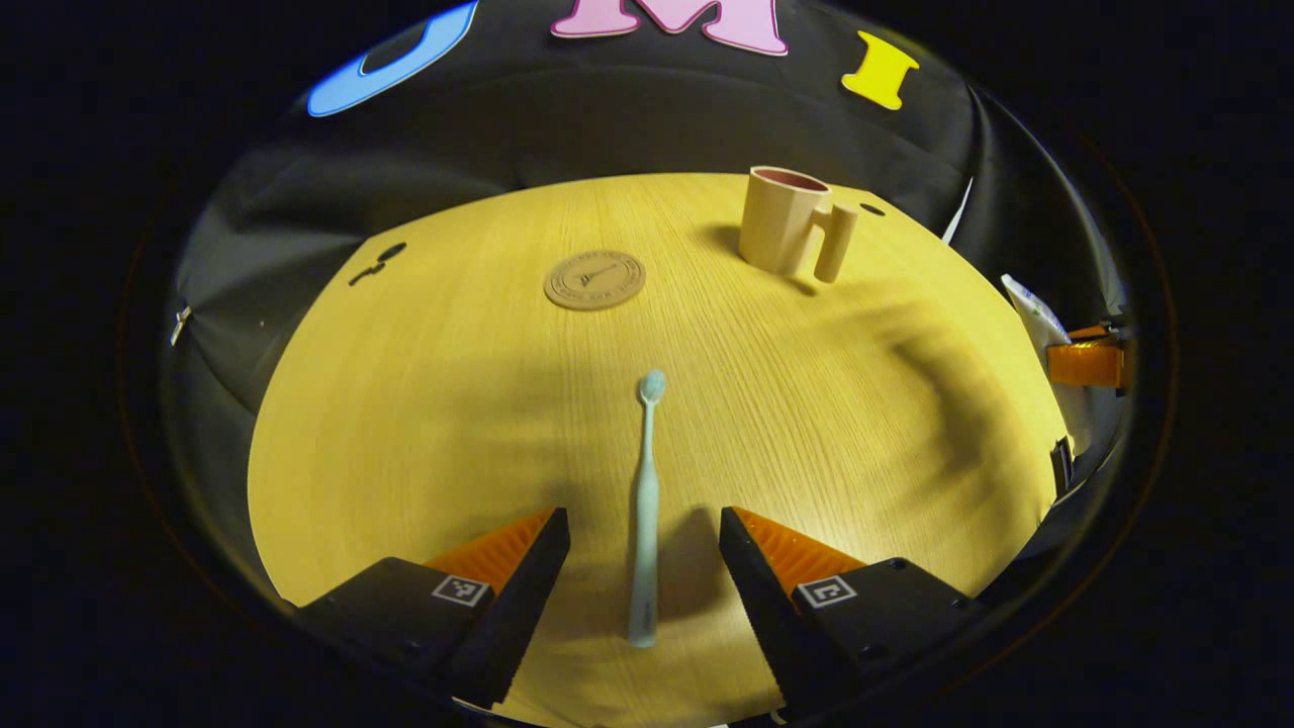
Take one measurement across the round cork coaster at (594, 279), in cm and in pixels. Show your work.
Actual span: about 8.7 cm
Edge pixels: (544, 290), (644, 270)
Span in pixels = sqrt((644 - 544)^2 + (290 - 270)^2) = 102 px
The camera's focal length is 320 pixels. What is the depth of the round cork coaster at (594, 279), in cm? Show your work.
Depth = focal length * actual span / span in pixels = 320 * 8.7 / 102 = 27.3 cm
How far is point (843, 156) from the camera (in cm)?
41.8
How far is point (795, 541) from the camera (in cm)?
10.1
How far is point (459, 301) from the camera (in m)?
0.256
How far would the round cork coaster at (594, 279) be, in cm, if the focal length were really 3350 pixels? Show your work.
Depth = focal length * actual span / span in pixels = 3350 * 8.7 / 102 = 285.7 cm
